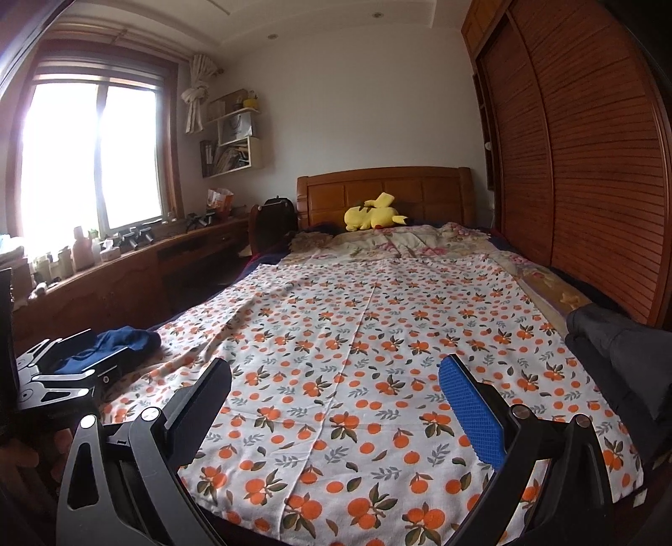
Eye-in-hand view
Looking through the camera, the spot at (332, 277) is about 1.1 meters away.
Out of the spot at (184, 238) and the spot at (283, 158), closest to the camera is the spot at (184, 238).
Comparing how far the spot at (549, 282) and the spot at (400, 200) are from the camera, the nearer is the spot at (549, 282).
Measured from the camera, the spot at (292, 186) is 2.2 meters away.
